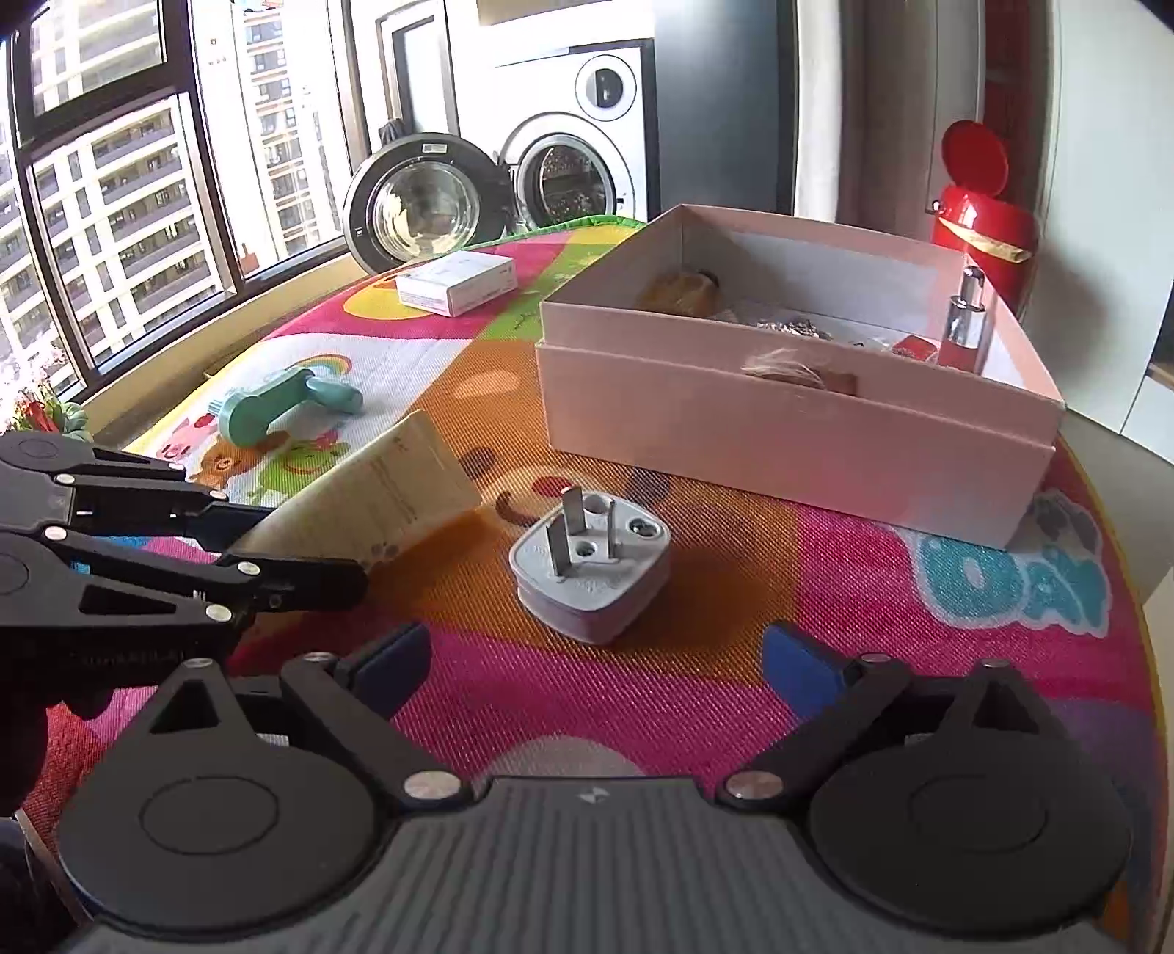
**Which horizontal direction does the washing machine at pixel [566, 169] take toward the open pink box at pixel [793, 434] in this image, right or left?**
Right

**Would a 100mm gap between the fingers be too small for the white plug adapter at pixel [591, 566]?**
No

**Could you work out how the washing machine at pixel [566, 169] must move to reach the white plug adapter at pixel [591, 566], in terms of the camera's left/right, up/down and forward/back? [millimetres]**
85mm to the right, 968mm down and 1237mm back

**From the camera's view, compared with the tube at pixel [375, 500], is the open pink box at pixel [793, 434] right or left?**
Right

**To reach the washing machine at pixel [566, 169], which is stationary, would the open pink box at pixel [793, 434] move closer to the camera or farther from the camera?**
Farther

